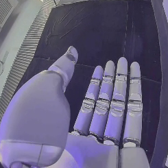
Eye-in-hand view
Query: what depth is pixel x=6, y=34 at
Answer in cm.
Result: ~133.1 centimeters
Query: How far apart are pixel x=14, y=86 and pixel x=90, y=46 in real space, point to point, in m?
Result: ~1.117 meters
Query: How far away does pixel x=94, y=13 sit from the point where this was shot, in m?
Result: ~0.929 meters
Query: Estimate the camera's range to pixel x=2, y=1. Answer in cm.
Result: ~102.7 centimeters
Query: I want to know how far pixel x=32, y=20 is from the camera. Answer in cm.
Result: ~136.6 centimeters
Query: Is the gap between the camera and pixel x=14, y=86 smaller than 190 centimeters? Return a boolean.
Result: true
